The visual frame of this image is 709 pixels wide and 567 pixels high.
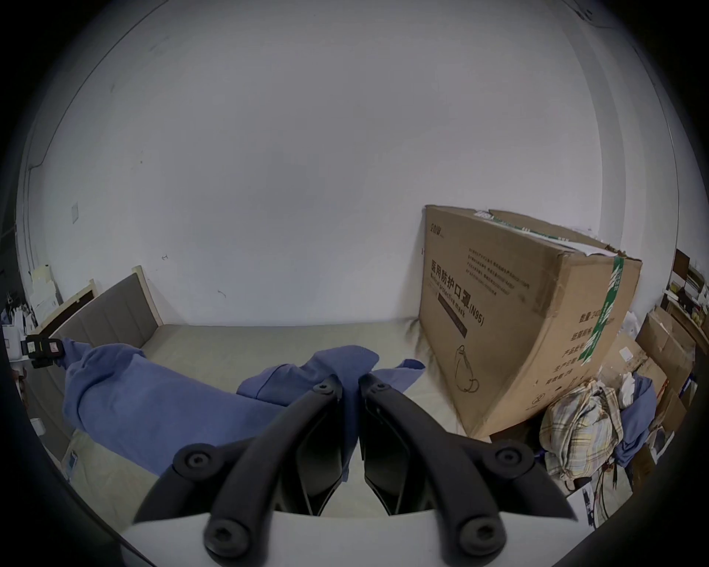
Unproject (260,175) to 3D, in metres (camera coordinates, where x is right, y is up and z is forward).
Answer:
(-0.358, 0.412, 0.681)

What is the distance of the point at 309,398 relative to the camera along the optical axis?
0.257ft

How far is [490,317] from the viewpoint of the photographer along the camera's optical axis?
0.37m

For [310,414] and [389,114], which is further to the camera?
[389,114]

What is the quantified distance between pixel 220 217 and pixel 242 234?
0.425 ft

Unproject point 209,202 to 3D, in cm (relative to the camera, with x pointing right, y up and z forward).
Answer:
(-61.2, 34.5, 70.7)

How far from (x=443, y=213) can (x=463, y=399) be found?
54.6 centimetres

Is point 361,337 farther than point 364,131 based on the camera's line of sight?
Yes

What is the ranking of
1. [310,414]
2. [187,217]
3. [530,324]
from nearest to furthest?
[310,414] → [530,324] → [187,217]

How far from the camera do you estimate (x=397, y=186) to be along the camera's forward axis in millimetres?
712

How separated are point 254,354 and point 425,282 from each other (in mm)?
742

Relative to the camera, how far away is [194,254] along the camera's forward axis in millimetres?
796

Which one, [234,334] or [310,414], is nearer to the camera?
[310,414]

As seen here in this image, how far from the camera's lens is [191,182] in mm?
663

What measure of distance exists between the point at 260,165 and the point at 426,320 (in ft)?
2.93

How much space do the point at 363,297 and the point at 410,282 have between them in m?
0.21

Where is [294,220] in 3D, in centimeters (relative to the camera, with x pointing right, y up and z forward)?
(-22.8, 24.5, 75.9)

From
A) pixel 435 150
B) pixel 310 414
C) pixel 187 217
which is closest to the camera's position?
pixel 310 414

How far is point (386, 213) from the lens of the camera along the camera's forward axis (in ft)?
2.48

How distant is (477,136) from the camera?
0.61 meters

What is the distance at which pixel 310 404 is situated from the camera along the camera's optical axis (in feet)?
0.24

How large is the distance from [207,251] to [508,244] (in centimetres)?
106.3

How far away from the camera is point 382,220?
0.77m
